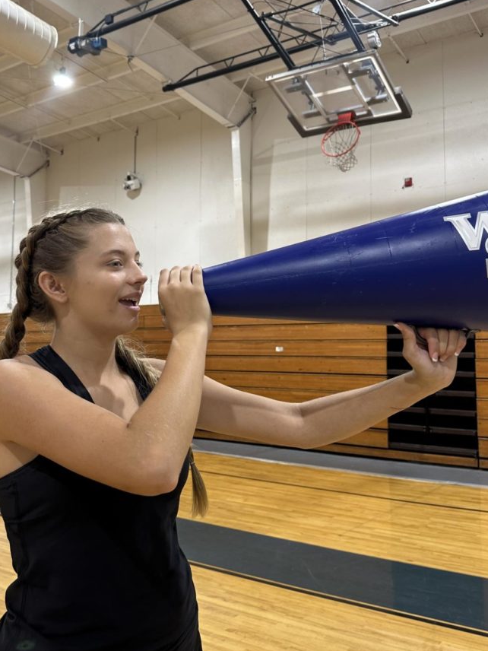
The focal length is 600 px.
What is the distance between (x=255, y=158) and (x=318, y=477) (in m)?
4.89

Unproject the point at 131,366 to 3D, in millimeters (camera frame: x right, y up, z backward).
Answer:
(-202, -72, -1065)

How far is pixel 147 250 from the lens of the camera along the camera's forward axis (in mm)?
9612

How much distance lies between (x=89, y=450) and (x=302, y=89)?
19.2ft

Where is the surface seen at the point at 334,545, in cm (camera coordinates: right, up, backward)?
(53, -131, -365)

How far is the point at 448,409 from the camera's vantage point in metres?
6.65

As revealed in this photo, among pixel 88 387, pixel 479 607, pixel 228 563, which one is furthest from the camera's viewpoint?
pixel 228 563

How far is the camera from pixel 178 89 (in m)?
7.52

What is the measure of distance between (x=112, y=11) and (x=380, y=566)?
20.2ft

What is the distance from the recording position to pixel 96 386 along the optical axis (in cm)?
95

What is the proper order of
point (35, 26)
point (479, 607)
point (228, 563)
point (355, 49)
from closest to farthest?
point (479, 607)
point (228, 563)
point (35, 26)
point (355, 49)

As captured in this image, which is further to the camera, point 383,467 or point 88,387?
point 383,467

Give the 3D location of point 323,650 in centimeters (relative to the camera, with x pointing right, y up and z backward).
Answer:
(30, -124, -236)

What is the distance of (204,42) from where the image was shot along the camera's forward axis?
7.48 metres

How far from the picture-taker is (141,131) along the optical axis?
32.5ft

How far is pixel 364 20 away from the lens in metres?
6.60

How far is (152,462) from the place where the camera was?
28.9 inches

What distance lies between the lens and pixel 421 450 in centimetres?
665

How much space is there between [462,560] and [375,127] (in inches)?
228

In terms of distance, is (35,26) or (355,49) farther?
(355,49)

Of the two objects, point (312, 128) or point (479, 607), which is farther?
point (312, 128)

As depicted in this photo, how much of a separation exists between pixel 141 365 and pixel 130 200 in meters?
9.32

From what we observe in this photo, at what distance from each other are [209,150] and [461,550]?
713 cm
